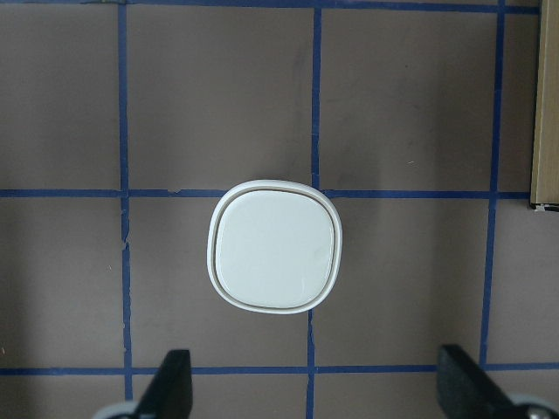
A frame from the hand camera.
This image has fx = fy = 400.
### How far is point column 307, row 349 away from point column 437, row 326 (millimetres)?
179 mm

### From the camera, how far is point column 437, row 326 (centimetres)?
54.7 cm

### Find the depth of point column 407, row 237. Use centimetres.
53.3 cm

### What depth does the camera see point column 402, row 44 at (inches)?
20.0 in

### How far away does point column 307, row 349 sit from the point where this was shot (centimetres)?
54.2 cm

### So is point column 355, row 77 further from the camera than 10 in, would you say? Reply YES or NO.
YES

